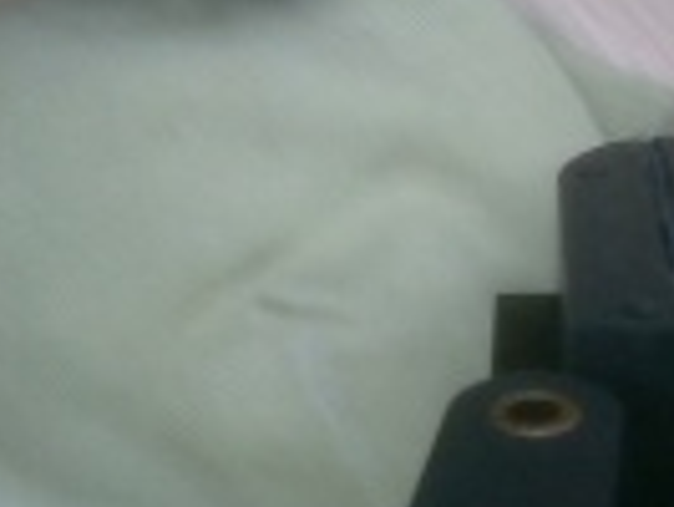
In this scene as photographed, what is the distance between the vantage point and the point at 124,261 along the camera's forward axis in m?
0.138

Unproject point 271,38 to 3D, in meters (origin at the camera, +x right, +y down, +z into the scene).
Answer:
(-0.008, -0.028, 0.145)

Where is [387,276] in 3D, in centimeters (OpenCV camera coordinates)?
(0.6, 0.2, 11.8)

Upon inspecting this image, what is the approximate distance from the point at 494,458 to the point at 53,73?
10.7 centimetres

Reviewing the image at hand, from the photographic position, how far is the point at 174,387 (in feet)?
0.407

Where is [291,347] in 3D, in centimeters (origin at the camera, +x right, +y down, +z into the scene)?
(-0.4, 0.9, 11.7)

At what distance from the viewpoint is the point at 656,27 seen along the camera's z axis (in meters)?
0.134

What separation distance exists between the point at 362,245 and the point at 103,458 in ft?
0.112

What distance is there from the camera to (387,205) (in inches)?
5.10

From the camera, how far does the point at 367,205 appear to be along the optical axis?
0.428ft

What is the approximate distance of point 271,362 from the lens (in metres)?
0.118

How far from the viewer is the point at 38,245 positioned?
142mm

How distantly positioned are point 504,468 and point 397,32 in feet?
0.298

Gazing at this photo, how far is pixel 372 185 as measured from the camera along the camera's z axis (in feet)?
0.435

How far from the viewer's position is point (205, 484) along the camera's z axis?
0.364 ft
